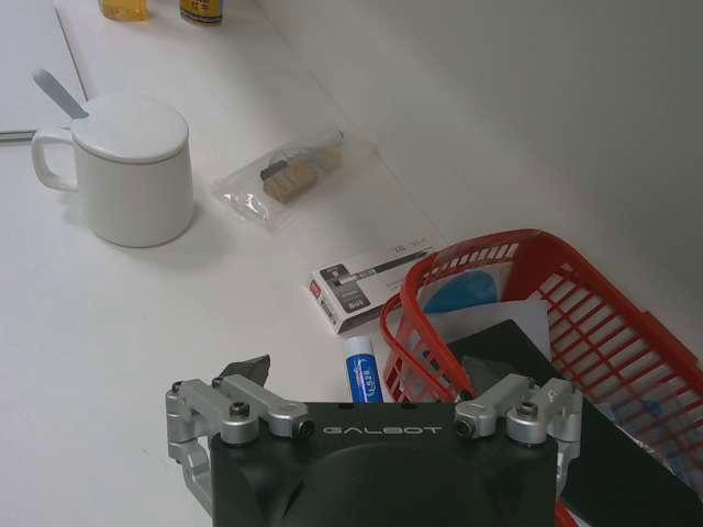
Question: What's the range from the camera to the spot at 562,247 in cm?
Answer: 34.4 centimetres

Question: Of the two, the spot at 401,396 and the spot at 287,301, which one is farther back?
Answer: the spot at 287,301

Question: what depth is the spot at 152,296 at
[cm]
Answer: 34.6 centimetres

Question: Estimate the camera's range to the spot at 381,144. [cm]
Answer: 55.0 centimetres

Question: Camera distance of the spot at 573,154 in cm?
Answer: 34.1 centimetres

Question: depth from camera for the spot at 23,226
[cm]
Answer: 35.5 centimetres

